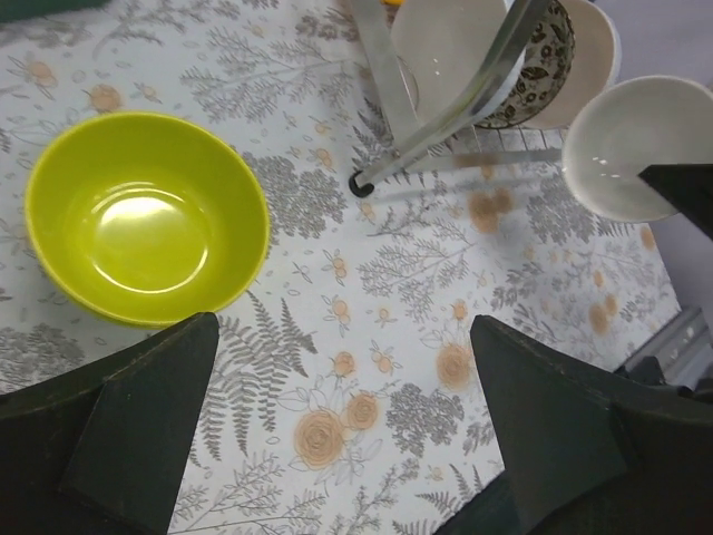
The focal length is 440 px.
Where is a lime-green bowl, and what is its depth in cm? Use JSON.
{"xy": [147, 216], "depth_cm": 25.4}
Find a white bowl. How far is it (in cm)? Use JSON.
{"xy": [652, 119], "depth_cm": 36.3}
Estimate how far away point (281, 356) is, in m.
0.315
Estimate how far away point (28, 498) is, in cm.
6.5
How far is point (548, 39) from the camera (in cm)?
35.5
